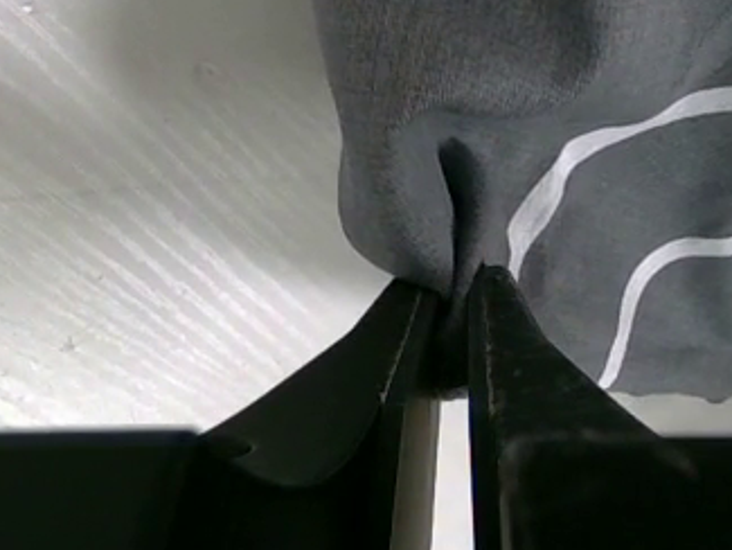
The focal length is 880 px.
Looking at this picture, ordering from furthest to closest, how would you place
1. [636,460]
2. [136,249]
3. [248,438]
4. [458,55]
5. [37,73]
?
[136,249] → [37,73] → [458,55] → [248,438] → [636,460]

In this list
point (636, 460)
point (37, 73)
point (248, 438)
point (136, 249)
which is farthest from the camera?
point (136, 249)

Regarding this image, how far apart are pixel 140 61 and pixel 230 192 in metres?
0.030

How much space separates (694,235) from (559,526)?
0.171m

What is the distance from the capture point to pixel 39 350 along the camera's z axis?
0.165 metres

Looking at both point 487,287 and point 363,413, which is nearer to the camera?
point 363,413

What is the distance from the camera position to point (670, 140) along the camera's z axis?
17.3 centimetres

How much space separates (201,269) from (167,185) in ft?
0.062

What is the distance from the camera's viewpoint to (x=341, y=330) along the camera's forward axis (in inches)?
7.70

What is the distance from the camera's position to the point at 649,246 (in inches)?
7.34

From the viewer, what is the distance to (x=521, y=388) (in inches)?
3.57

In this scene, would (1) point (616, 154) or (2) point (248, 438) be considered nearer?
(2) point (248, 438)

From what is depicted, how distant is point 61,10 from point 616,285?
12.1 centimetres

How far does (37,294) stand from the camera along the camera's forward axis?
16.0 centimetres

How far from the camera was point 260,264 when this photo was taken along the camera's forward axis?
178mm

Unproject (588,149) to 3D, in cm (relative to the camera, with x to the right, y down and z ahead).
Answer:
(4.2, -2.4, 16.2)

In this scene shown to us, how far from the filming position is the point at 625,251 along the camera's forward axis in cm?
18.4

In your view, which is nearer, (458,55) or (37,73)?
(458,55)

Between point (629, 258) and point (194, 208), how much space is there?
9.0 cm

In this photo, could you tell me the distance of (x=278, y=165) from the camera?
0.170m

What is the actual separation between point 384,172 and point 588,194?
6.3cm

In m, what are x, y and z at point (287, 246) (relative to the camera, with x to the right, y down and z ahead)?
(-0.015, -0.006, 0.179)

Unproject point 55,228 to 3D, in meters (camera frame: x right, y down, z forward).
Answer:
(-0.052, -0.008, 0.156)
